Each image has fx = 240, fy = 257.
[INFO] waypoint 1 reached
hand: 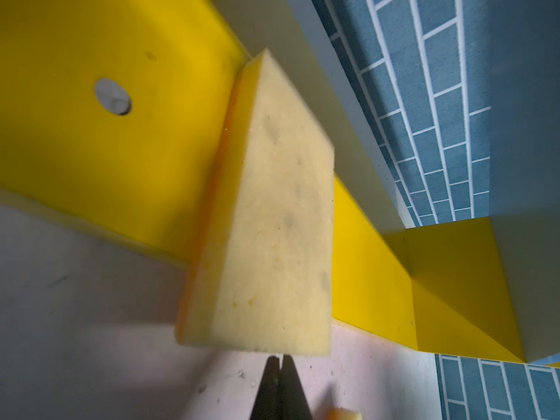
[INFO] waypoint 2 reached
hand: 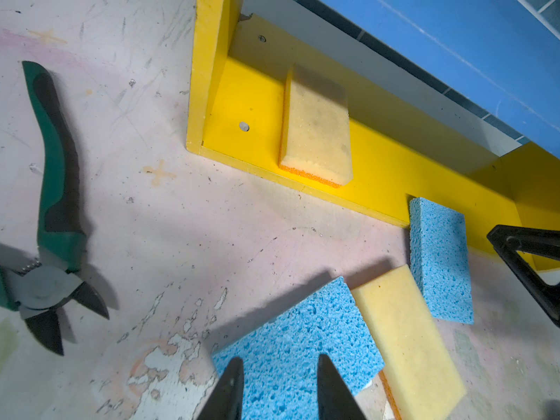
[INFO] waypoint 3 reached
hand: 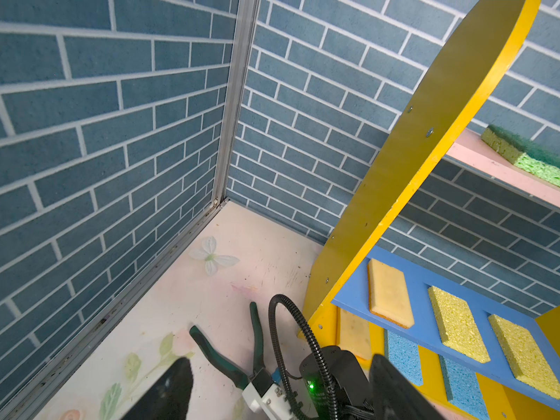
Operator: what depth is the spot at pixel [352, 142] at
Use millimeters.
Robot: 599
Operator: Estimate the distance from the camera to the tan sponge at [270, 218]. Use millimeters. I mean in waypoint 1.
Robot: 90
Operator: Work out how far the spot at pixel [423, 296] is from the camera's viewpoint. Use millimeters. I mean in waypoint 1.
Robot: 389
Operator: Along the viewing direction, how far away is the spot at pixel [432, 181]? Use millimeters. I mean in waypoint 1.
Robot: 549
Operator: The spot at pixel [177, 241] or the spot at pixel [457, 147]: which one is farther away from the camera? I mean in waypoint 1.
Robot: spot at pixel [457, 147]
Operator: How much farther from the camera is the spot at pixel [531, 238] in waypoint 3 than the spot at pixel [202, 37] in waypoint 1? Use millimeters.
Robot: 468
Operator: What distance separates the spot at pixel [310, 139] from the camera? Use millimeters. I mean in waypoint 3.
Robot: 627
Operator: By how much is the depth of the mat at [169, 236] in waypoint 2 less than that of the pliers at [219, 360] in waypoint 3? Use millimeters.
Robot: 210
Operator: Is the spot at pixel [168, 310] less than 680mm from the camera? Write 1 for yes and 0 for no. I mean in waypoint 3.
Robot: 1
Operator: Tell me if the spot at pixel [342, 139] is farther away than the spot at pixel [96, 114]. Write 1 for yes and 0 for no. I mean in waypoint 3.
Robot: 1
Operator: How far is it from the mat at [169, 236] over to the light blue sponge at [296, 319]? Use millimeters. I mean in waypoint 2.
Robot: 113
